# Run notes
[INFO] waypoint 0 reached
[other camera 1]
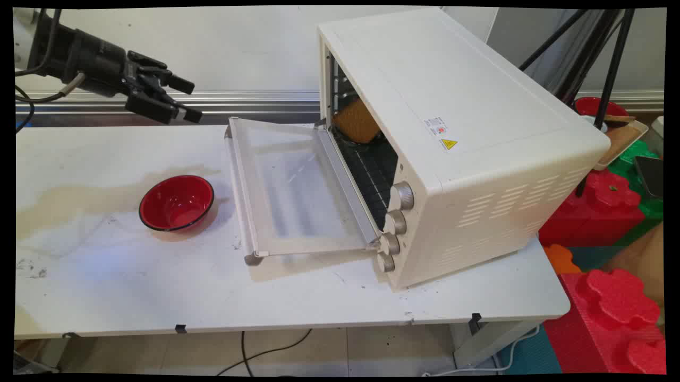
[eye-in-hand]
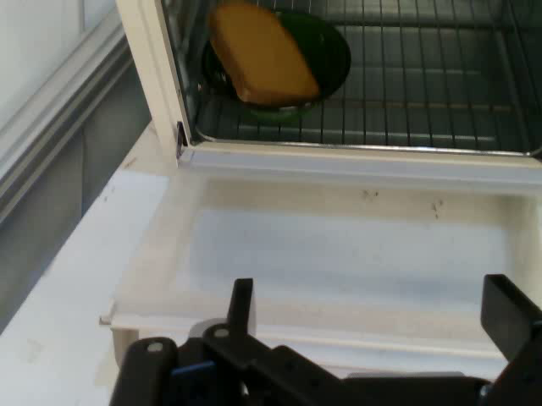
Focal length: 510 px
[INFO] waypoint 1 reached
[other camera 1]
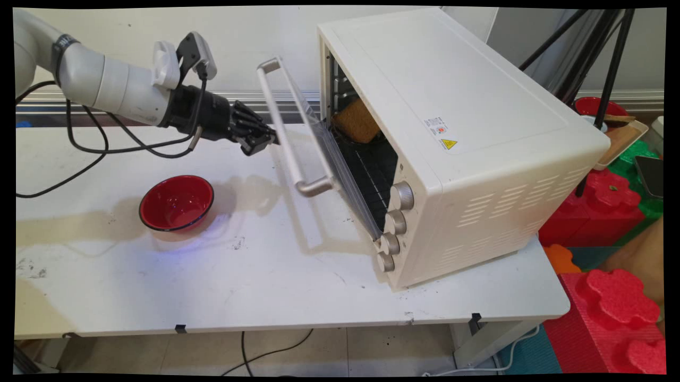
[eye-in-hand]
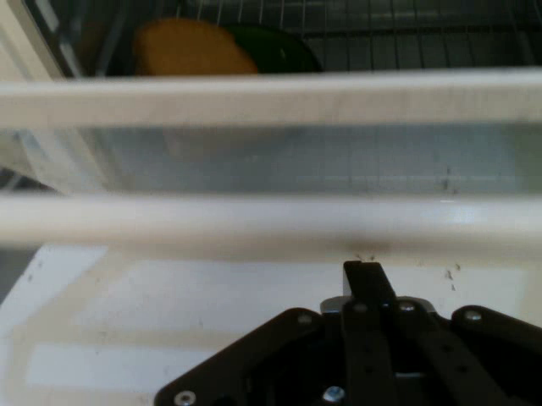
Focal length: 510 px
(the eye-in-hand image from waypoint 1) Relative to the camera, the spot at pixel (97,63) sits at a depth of 38.1 cm.
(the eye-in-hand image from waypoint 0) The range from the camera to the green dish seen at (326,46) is 58.8 cm.
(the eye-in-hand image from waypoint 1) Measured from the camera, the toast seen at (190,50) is 42.7 cm away.
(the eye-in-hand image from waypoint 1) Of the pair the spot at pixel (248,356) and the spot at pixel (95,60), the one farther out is the spot at pixel (95,60).
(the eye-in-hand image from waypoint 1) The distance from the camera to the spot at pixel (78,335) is 42.8 cm.
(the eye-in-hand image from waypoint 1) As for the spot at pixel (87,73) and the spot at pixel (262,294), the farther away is the spot at pixel (262,294).
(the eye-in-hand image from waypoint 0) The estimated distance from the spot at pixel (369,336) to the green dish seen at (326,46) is 36.7 cm.
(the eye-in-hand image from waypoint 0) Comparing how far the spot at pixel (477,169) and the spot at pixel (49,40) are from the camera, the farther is the spot at pixel (49,40).
